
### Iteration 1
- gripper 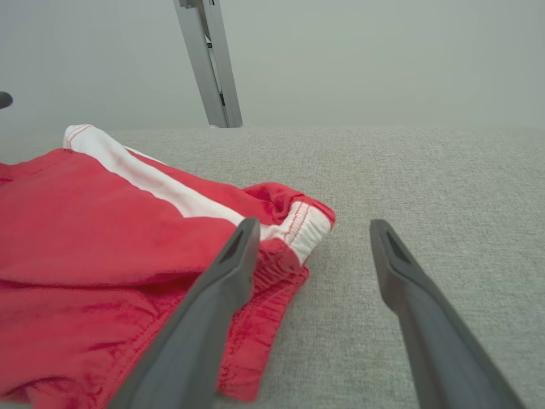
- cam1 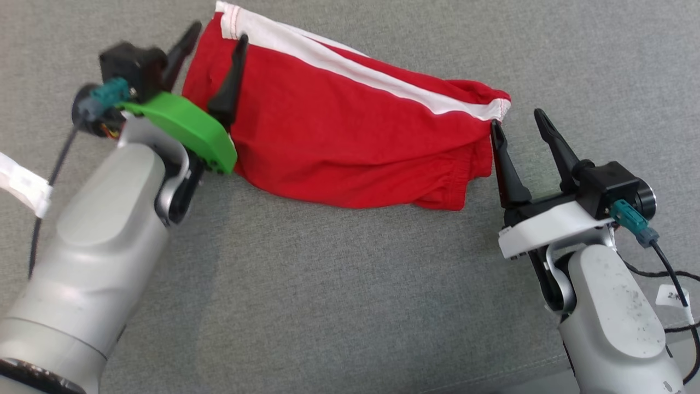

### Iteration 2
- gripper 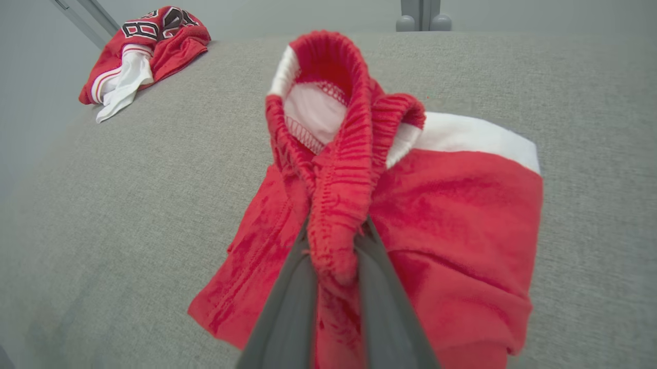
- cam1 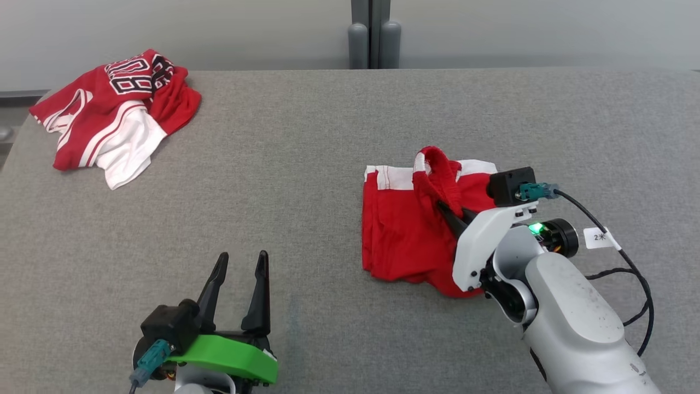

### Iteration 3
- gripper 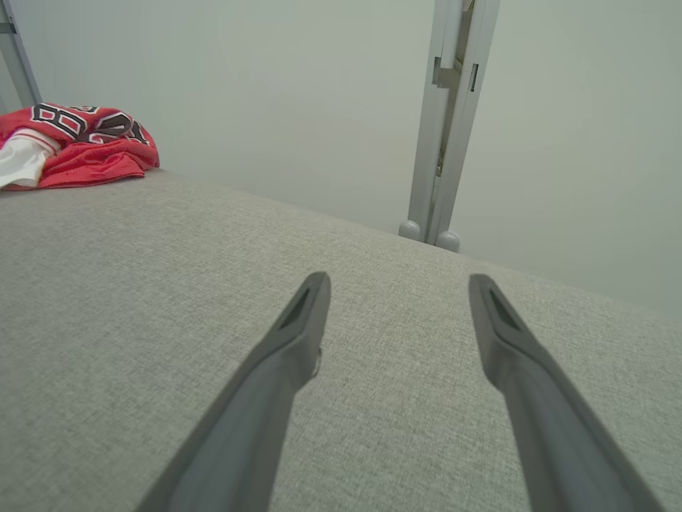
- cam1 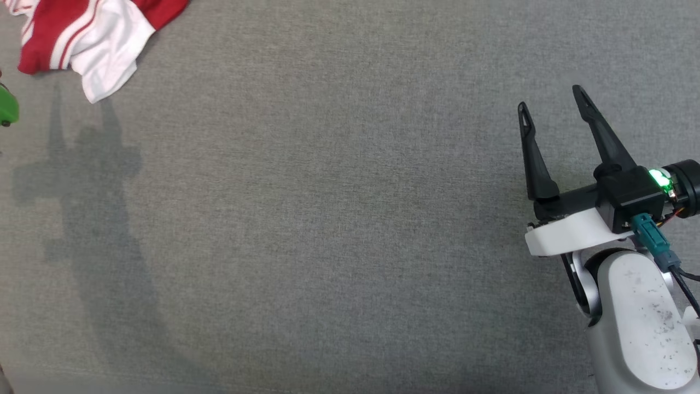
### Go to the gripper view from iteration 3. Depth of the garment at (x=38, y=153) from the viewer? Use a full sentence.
The garment at (x=38, y=153) has a depth from the camera of 38.1 centimeters.

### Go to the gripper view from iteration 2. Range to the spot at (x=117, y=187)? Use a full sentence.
The scene depth at the spot at (x=117, y=187) is 26.8 centimeters.

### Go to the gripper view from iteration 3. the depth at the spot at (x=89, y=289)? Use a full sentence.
The distance between the lens and the spot at (x=89, y=289) is 23.8 centimeters.

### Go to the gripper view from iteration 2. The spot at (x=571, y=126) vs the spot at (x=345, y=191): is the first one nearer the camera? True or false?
false

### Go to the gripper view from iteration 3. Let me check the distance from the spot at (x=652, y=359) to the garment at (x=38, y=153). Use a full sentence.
The segment joining the spot at (x=652, y=359) and the garment at (x=38, y=153) has a length of 56.5 centimeters.

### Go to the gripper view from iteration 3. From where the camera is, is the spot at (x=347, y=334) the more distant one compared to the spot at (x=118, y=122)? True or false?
false

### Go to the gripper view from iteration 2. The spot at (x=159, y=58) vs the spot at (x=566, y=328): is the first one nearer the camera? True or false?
false

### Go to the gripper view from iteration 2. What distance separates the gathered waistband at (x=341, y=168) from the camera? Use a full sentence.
Relative to the camera, the gathered waistband at (x=341, y=168) sits at a depth of 8.7 centimeters.

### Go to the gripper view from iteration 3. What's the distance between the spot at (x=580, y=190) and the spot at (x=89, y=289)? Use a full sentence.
The direct distance between the spot at (x=580, y=190) and the spot at (x=89, y=289) works out to 56.7 centimeters.

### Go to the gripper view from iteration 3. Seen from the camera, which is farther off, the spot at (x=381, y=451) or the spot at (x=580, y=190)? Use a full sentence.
Seen from the camera, of the spot at (x=381, y=451) and the spot at (x=580, y=190) the further one is the spot at (x=580, y=190).

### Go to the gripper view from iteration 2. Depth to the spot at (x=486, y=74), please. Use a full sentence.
The spot at (x=486, y=74) lies at roughly 21.4 centimeters from the camera.

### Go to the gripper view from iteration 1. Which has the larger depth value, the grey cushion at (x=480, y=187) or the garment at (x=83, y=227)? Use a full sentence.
Of the grey cushion at (x=480, y=187) and the garment at (x=83, y=227), the more remote from the camera is the grey cushion.

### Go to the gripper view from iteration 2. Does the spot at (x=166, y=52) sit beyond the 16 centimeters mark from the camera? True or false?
true

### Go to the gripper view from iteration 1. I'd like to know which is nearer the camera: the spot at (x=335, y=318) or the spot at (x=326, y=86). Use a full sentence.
Checking the spot at (x=335, y=318) against the spot at (x=326, y=86), the one with less depth is the spot at (x=335, y=318).

